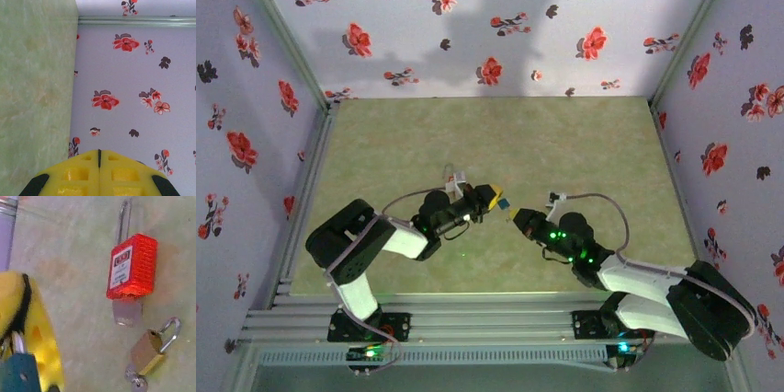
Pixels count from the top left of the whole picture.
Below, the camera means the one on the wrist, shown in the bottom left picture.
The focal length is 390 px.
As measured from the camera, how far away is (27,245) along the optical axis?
67.9 centimetres

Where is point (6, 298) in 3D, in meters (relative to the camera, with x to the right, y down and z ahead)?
(-0.029, 0.001, 0.122)

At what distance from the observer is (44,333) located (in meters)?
0.130

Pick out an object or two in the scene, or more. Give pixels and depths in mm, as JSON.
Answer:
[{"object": "red padlock", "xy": [131, 268], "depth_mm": 317}, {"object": "brass padlock", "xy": [144, 352], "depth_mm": 289}]

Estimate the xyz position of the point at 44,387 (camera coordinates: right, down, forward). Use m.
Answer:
(-0.019, 0.033, 0.135)

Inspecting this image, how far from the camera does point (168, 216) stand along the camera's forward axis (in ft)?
1.083

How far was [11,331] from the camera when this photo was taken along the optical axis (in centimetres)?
12.4

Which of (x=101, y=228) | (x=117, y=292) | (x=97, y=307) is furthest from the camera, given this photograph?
(x=101, y=228)

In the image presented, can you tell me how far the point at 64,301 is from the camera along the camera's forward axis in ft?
1.548

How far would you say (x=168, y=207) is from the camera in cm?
33.4

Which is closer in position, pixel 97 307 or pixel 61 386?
pixel 61 386

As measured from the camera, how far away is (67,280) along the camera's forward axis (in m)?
0.479

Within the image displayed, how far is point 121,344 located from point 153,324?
0.138 feet

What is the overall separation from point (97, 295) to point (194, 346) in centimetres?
15.6

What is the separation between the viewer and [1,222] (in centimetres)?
88.1

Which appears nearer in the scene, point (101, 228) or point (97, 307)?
point (97, 307)

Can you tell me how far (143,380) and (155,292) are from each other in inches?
2.74

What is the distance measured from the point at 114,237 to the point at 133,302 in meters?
0.098
